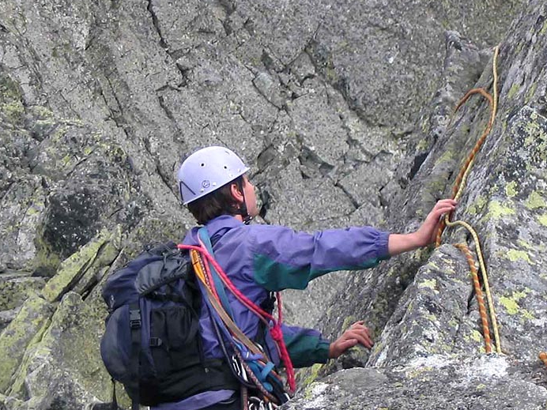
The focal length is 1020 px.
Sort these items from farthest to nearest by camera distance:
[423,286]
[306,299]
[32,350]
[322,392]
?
[306,299]
[32,350]
[423,286]
[322,392]

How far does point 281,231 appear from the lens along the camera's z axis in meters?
5.10

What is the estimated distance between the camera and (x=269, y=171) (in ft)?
57.6

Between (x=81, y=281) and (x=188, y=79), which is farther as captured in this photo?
(x=188, y=79)

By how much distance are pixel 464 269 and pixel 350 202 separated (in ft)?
40.5

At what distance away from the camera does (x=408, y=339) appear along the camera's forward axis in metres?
4.85

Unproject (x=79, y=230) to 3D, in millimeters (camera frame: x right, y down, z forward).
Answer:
(-2337, 305, 12359)

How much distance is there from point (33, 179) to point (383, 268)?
8043 millimetres

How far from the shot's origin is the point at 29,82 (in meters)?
15.9

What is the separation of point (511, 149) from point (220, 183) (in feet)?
5.40

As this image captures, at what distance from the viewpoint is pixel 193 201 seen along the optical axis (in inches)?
227

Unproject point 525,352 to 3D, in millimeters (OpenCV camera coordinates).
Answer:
(1181, 693, 4784)

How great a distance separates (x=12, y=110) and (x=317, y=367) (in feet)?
30.8

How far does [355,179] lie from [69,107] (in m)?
5.00

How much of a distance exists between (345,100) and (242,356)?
13483 mm

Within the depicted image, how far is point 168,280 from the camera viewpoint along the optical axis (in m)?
5.19

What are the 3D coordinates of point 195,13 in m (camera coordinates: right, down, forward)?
(-1.37, -3.37, 17.98)

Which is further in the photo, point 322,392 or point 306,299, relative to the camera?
point 306,299

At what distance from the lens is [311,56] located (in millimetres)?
18513

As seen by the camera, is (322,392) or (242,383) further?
(242,383)

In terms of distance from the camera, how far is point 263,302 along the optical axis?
5.35 m

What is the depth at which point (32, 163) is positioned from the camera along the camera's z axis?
13732 millimetres

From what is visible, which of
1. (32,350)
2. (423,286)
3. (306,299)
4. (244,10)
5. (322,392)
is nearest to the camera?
(322,392)
